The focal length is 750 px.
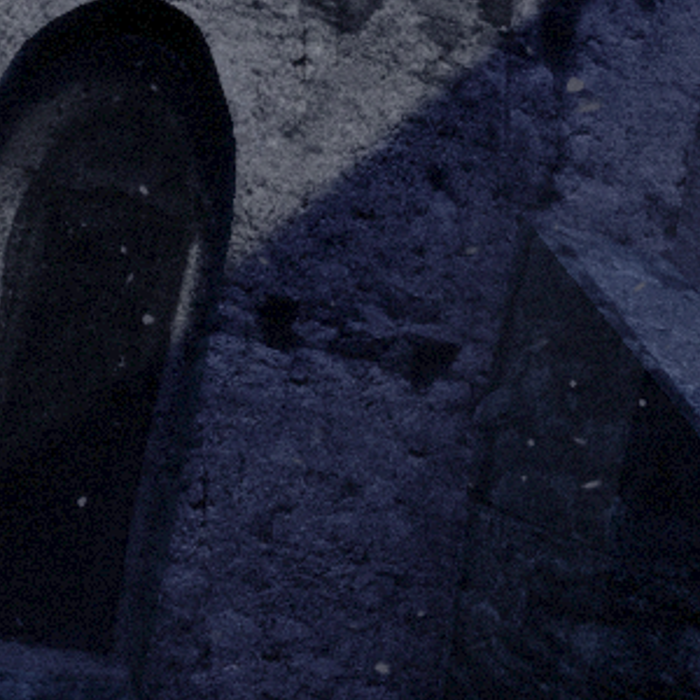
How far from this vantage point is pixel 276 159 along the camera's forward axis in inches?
117

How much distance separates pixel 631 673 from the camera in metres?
2.25

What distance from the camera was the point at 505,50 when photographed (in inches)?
133

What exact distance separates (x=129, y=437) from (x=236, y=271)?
84 centimetres

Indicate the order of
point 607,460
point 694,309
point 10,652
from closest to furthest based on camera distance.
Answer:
point 607,460 < point 10,652 < point 694,309

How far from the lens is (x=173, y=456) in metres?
3.06

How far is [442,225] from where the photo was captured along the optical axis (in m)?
3.23

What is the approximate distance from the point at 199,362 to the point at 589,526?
1497mm

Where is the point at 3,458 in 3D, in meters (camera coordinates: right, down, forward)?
(-1.42, 0.44, 2.82)

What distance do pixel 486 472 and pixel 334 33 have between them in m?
1.84

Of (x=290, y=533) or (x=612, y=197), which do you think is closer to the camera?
(x=290, y=533)

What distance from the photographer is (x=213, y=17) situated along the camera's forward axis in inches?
115

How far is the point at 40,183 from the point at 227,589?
5.95 feet

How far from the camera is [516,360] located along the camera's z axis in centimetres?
310

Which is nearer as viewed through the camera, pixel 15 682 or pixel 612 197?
pixel 15 682

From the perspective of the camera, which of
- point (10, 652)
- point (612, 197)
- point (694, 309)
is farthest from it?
point (612, 197)

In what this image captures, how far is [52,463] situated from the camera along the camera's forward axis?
114 inches

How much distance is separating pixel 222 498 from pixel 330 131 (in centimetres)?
151

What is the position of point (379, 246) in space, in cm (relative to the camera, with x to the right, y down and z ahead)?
(9, -41, 312)

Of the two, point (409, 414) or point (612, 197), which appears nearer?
point (409, 414)

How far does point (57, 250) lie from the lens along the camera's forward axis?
2960 millimetres

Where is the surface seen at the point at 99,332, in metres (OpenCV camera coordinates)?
(-1.06, -0.07, 3.00)

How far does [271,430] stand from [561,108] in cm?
185
